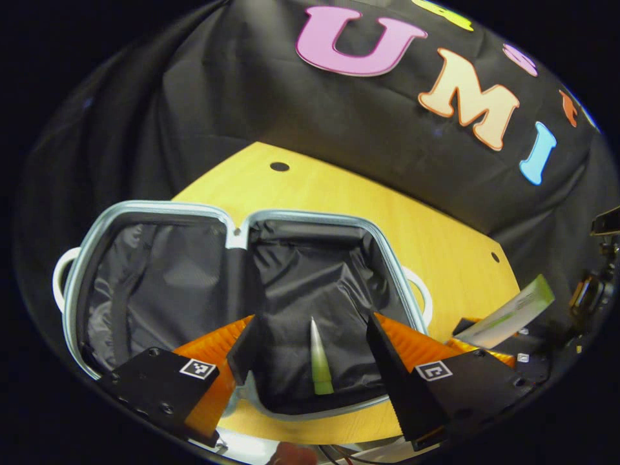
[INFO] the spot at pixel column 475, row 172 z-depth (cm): 47
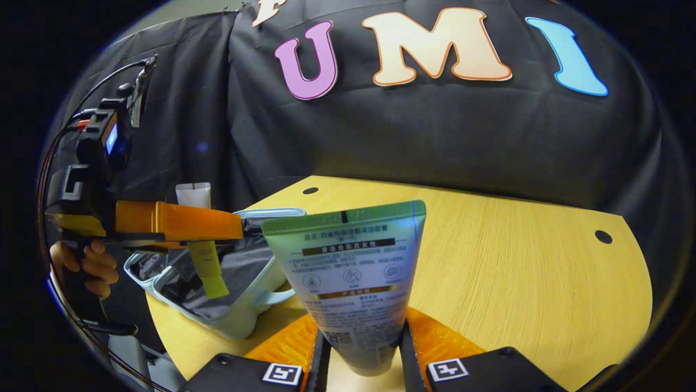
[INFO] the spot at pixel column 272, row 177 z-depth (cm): 99
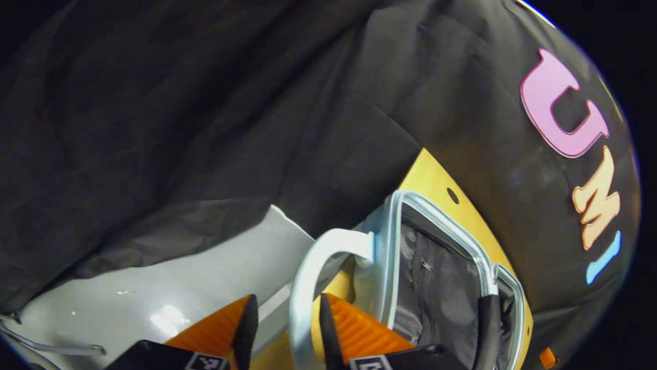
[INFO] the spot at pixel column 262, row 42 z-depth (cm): 32
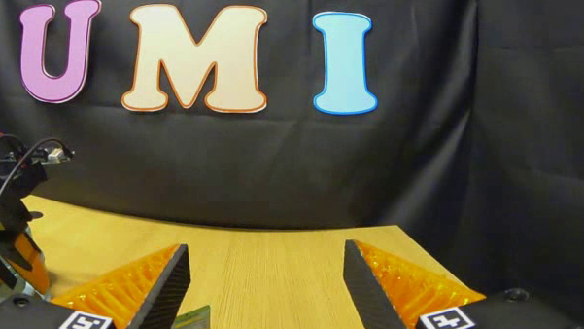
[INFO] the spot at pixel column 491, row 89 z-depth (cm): 83
